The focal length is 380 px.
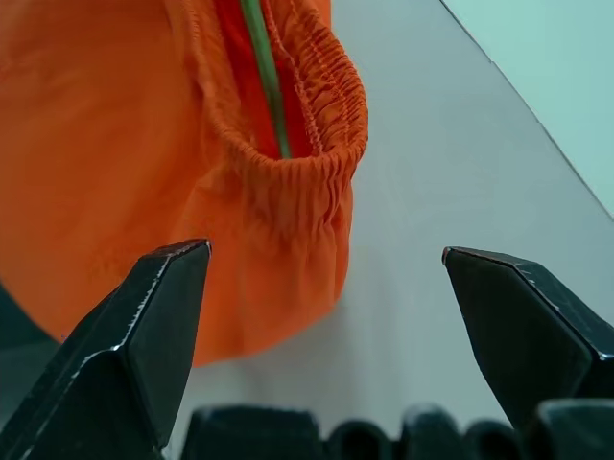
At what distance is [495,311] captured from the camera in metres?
0.080

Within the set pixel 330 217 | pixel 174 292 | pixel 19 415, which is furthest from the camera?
pixel 330 217

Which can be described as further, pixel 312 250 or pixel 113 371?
pixel 312 250

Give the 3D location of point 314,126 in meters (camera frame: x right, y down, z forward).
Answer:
(0.004, -0.034, 0.127)

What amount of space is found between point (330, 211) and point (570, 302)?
6.5 centimetres

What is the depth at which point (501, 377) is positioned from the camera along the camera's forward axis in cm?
8.0

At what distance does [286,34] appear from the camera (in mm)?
132

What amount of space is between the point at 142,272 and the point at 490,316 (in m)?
0.073

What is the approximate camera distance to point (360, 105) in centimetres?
12.0

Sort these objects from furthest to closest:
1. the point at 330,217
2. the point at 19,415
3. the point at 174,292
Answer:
the point at 330,217
the point at 174,292
the point at 19,415

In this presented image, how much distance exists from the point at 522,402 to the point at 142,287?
76mm

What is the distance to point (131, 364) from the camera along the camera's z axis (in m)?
0.059

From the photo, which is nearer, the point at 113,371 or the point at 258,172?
the point at 113,371

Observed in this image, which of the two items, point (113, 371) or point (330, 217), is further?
point (330, 217)

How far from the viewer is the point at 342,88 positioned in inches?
4.87

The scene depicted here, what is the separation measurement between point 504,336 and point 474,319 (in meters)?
0.012

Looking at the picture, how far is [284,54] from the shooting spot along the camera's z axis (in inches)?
5.22

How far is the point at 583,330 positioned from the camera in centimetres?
6.0

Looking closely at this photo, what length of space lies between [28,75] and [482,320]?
9.75 inches

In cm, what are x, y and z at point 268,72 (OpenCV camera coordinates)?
(-1.2, -5.6, 13.5)

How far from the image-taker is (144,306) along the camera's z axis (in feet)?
0.211

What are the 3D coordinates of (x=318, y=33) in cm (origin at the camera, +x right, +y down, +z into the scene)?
(0.5, -6.6, 12.8)
